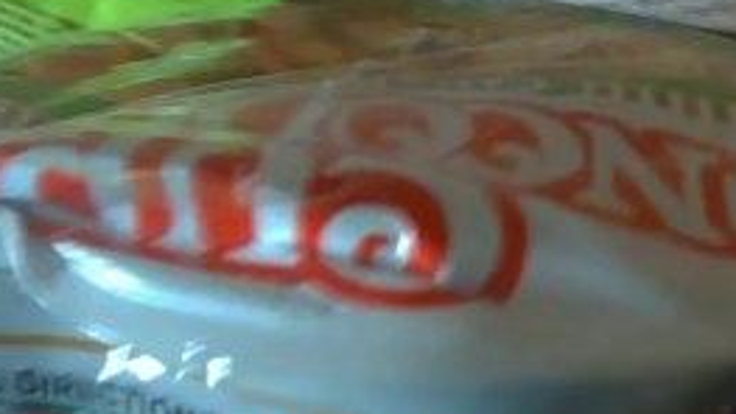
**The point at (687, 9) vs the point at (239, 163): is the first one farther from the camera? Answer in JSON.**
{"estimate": true}

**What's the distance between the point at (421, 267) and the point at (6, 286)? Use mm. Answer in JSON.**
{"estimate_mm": 30}

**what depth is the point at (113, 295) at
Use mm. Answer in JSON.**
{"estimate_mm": 65}

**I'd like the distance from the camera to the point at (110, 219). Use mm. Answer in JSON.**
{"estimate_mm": 66}

